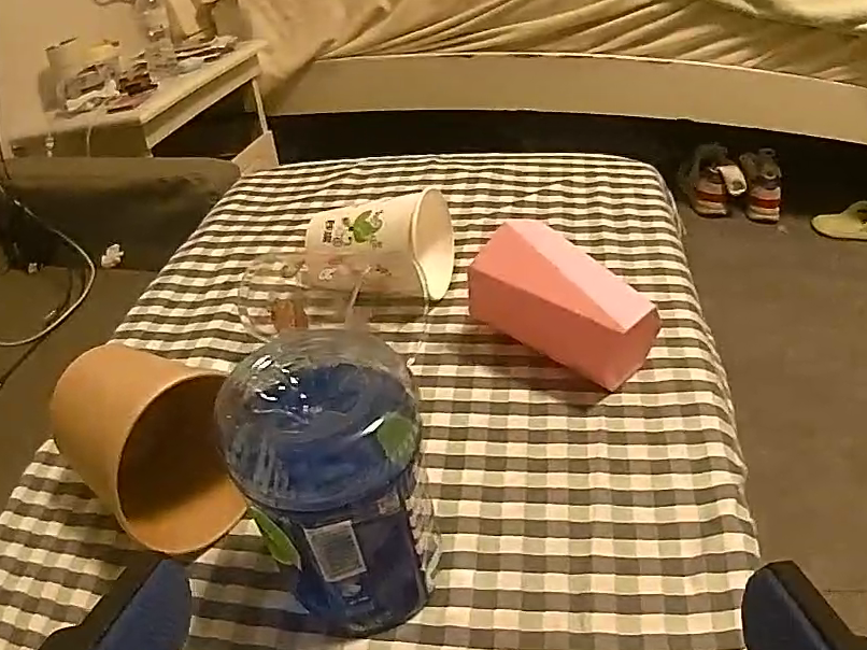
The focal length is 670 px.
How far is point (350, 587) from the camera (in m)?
0.23
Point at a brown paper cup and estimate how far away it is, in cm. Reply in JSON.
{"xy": [132, 415], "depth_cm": 24.8}
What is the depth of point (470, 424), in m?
0.35
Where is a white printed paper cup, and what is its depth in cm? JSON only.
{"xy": [395, 240], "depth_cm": 39.0}
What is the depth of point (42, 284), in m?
0.90
